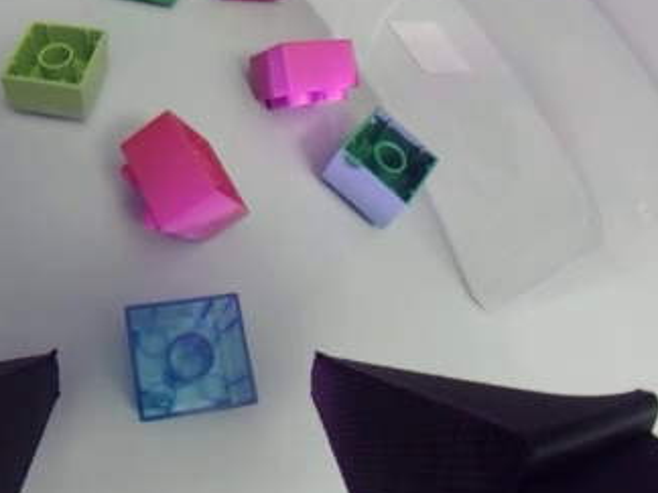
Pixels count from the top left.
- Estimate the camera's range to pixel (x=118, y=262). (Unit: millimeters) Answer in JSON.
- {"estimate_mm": 137}
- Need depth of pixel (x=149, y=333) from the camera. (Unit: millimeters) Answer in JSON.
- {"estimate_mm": 110}
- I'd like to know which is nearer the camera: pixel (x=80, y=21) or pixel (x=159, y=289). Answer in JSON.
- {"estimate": "pixel (x=159, y=289)"}
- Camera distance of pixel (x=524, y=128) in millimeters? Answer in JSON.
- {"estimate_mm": 252}
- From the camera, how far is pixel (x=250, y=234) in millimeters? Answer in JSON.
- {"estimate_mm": 159}
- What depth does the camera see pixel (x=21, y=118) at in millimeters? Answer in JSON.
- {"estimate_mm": 141}
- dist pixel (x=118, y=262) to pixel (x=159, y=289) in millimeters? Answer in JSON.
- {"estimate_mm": 16}
